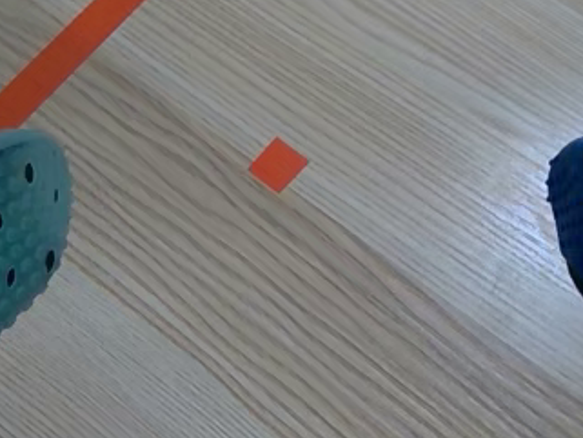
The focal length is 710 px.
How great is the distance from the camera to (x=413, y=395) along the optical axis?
0.940 ft

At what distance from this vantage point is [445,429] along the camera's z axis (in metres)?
0.282

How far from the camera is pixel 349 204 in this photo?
310mm

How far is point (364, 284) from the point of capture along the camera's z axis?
300mm

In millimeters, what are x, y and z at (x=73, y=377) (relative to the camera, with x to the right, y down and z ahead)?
(-86, 62, 303)

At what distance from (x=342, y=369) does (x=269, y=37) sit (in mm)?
156

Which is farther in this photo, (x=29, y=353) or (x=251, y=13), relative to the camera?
(x=251, y=13)

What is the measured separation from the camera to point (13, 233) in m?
0.113

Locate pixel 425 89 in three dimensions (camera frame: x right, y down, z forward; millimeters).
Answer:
(62, -60, 321)

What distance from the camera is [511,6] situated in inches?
12.96

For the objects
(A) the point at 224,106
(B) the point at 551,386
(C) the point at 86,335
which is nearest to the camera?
(B) the point at 551,386

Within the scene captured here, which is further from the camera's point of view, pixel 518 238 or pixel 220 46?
pixel 220 46

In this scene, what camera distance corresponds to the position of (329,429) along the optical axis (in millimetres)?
287

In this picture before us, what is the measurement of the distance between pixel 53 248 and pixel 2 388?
0.204 metres

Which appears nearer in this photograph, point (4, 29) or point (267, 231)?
point (267, 231)

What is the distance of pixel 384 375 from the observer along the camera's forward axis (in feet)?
0.951

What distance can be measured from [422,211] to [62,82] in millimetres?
177

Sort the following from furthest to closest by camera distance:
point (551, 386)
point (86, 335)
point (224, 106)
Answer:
point (224, 106) → point (86, 335) → point (551, 386)

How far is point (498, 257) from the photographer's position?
298 millimetres

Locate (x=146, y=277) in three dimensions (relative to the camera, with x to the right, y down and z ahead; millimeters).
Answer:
(-60, 24, 311)

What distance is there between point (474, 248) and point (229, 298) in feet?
0.344

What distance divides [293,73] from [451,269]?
116 mm

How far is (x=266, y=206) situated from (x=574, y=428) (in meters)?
0.155
